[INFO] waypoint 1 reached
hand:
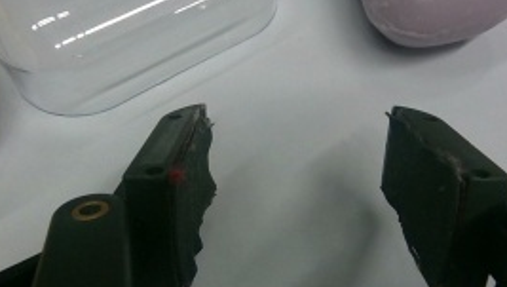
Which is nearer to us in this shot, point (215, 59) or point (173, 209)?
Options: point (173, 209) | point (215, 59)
point (173, 209)
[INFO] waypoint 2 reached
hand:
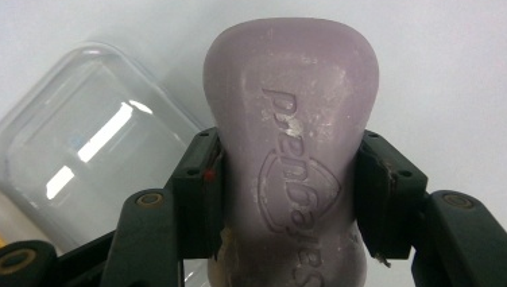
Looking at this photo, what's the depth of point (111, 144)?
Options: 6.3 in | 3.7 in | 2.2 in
6.3 in
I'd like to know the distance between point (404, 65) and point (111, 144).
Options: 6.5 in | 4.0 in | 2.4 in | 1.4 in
6.5 in
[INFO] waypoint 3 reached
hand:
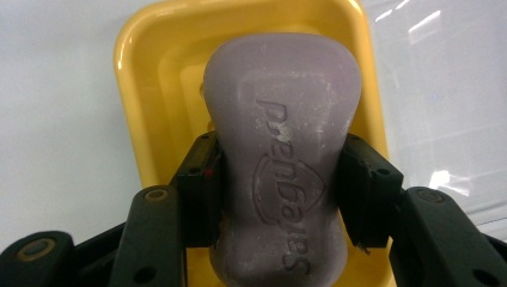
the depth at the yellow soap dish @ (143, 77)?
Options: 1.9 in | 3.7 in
3.7 in
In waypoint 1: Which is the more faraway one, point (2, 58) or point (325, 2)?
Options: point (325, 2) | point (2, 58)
point (325, 2)
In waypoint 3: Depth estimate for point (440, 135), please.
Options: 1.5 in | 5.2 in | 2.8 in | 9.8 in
5.2 in
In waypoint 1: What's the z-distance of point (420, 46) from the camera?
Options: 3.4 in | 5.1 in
5.1 in
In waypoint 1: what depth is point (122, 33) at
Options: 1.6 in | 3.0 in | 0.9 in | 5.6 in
5.6 in
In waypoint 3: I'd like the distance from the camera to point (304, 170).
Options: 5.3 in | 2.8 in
2.8 in
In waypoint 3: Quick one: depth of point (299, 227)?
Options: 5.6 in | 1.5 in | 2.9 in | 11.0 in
2.9 in
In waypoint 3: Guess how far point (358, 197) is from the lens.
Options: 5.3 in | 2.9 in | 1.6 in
2.9 in
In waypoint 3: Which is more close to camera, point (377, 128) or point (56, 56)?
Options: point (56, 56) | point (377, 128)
point (377, 128)
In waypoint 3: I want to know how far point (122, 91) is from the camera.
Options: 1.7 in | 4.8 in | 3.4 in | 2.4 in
3.4 in
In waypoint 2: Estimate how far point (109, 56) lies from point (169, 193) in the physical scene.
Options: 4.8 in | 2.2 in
4.8 in
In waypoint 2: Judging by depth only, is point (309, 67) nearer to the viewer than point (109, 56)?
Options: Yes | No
Yes
